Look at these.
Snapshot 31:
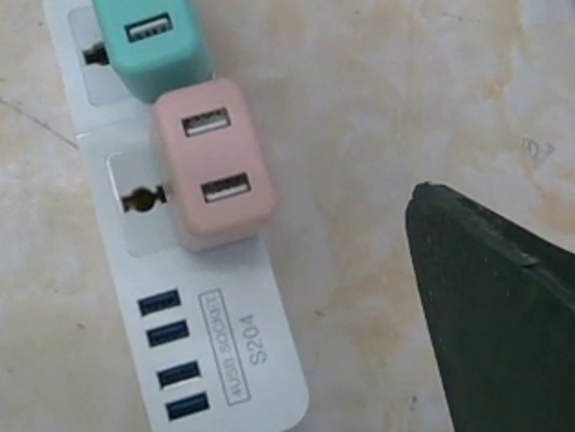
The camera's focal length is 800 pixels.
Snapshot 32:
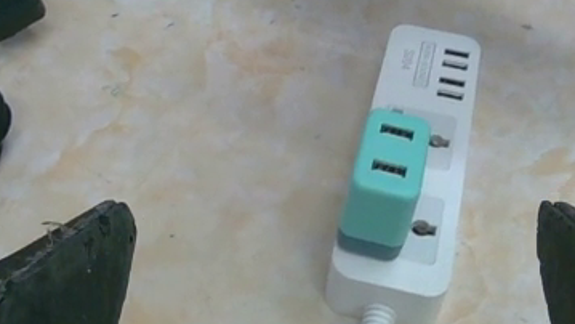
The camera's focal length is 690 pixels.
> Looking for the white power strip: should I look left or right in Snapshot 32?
right
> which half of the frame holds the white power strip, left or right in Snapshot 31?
left
